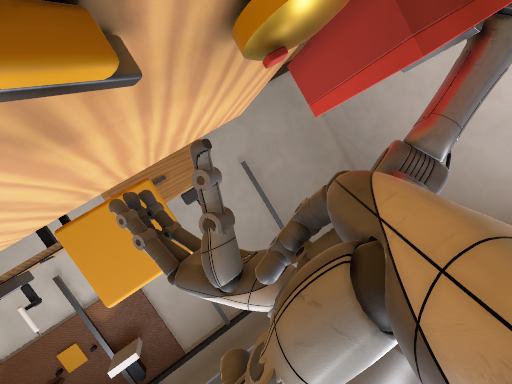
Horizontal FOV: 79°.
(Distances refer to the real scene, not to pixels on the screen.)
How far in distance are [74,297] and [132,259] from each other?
326.1 cm

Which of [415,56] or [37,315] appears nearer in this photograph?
[415,56]

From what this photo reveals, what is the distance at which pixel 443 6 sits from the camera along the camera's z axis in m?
0.37

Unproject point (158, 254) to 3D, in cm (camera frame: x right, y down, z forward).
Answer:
(-9.2, 5.9, 29.4)

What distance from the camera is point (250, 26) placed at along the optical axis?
24.5 cm

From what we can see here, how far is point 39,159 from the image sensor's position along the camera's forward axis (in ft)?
1.07

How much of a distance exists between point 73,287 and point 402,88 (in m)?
4.68

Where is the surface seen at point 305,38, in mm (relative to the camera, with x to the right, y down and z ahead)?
(46, -142, 288)

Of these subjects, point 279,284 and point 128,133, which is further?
point 128,133

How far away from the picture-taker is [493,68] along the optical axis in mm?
462

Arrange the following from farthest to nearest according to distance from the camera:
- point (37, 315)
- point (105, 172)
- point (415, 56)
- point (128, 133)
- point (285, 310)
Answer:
point (37, 315) > point (105, 172) > point (128, 133) > point (415, 56) > point (285, 310)

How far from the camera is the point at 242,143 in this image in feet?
15.29

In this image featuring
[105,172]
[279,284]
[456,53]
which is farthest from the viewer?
[456,53]

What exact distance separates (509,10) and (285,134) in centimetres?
444.5

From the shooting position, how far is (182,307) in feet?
14.34

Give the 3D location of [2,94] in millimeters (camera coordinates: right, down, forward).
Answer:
(-106, -41, 130)

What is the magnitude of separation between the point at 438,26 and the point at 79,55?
401mm

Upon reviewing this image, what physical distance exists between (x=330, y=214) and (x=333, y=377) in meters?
0.06

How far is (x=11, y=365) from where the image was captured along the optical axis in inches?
146.92

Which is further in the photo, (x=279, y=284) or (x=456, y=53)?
(x=456, y=53)

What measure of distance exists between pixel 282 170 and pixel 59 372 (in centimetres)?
392.1

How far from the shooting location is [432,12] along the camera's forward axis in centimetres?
37.0

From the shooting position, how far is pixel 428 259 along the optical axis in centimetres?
6.6
